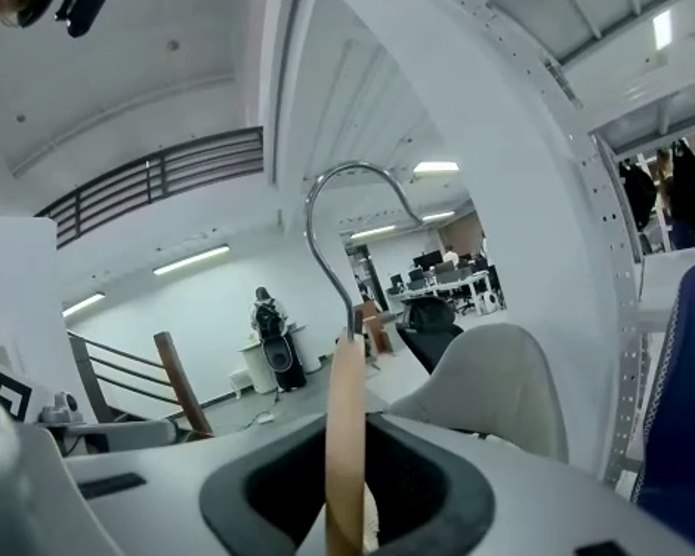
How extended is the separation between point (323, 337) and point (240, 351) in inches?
55.48

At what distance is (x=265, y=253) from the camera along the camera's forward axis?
3.862 m

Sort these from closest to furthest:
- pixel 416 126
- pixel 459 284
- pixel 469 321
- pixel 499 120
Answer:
pixel 499 120, pixel 416 126, pixel 469 321, pixel 459 284

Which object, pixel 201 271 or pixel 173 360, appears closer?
pixel 173 360

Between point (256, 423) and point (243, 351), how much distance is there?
4.114 ft

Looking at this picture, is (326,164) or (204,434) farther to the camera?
(326,164)

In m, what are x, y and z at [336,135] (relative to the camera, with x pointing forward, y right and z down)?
(2.256, -0.127, -1.548)

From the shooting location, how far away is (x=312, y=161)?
2.606m

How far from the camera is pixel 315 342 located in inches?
148.56

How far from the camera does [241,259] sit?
12.218ft

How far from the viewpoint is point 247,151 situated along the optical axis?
9.381 feet

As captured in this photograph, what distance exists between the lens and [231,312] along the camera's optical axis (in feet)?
11.471

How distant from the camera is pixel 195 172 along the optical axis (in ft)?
8.484

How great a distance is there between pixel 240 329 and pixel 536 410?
3896 millimetres

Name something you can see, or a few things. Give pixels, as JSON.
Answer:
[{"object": "metal hook", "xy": [361, 167]}]

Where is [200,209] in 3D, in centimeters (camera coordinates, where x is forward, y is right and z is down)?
(252.9, -183.8, -90.0)

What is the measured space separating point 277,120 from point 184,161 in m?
1.747

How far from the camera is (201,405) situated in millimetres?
2991
